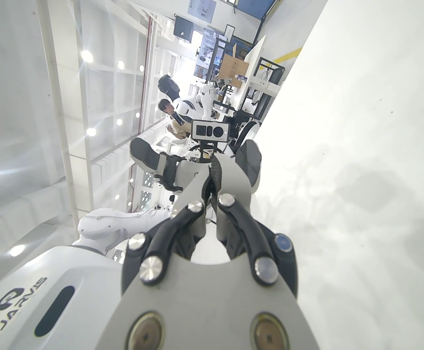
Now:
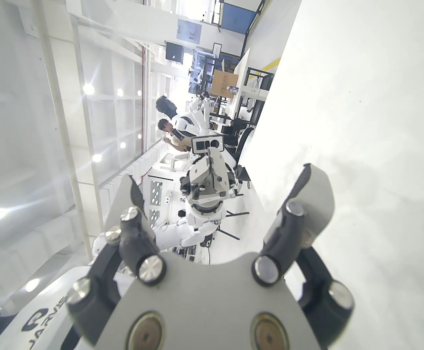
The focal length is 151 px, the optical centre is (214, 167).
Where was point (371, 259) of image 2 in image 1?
[375, 285]
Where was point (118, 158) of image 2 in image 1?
[113, 135]
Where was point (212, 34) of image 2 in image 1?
[226, 15]
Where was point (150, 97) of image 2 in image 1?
[153, 74]
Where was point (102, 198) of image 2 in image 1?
[93, 174]
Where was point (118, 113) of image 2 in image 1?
[117, 87]
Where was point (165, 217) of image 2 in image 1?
[156, 199]
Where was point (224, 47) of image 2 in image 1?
[237, 31]
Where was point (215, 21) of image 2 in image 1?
[231, 1]
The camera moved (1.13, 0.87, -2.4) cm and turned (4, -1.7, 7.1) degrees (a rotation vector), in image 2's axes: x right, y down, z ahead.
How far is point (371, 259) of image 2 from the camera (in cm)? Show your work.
Same point in image 1: (375, 285)
Lens distortion: small
Without the rotation = (375, 285) rotated by (-4, 1.7, -7.1) degrees = (410, 284)
Disparity in x = 410 - 371 = 39 px
Pixels from centre = 410 - 214 = 196 px
Depth = (focal length × move right - pixels from centre × move ahead) / disparity = (151 × 1.13 - 196 × (-2.4)) / 39 = (170.63 - (-470.4)) / 39 = 641.03 / 39 = 16.4 cm
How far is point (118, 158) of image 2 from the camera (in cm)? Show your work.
Same point in image 1: (113, 135)
Lens distortion: small
Without the rotation = (113, 135) rotated by (-4, 1.7, -7.1) degrees = (118, 158)
Disparity in x = 118 - 118 = 0 px, too small to triangulate
Depth ≈ 468.0 cm
